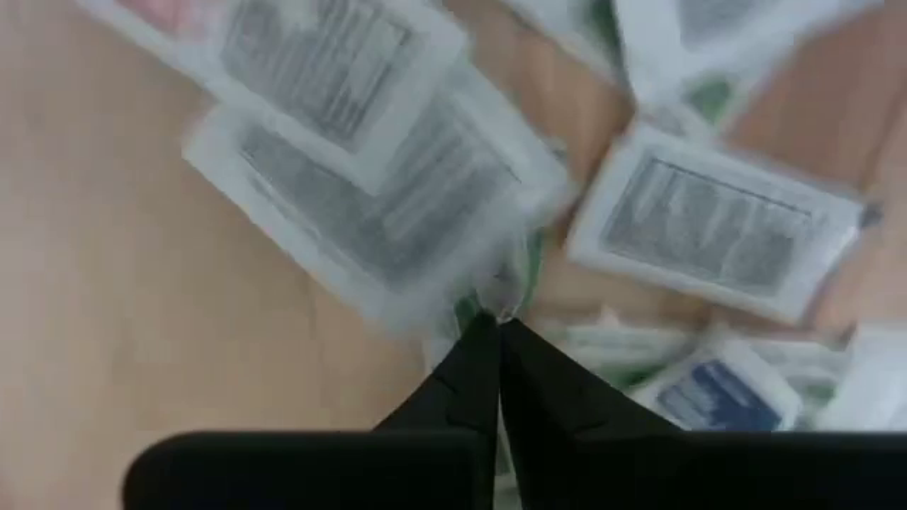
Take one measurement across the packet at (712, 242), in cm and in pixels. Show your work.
Physical size ~ 3.2 cm
Endpoints: (697, 294), (739, 154)
Size in pixels = sqrt((739 - 697)**2 + (294 - 154)**2) = 146 px
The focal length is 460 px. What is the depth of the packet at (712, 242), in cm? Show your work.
Distance = focal length * physical size / size in pixels = 460 * 3.2 / 146 = 10.1 cm
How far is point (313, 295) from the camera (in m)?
0.10
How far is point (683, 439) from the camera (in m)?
0.04
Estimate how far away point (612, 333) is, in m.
0.11
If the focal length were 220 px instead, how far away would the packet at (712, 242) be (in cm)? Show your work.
Distance = focal length * physical size / size in pixels = 220 * 3.2 / 146 = 4.8 cm
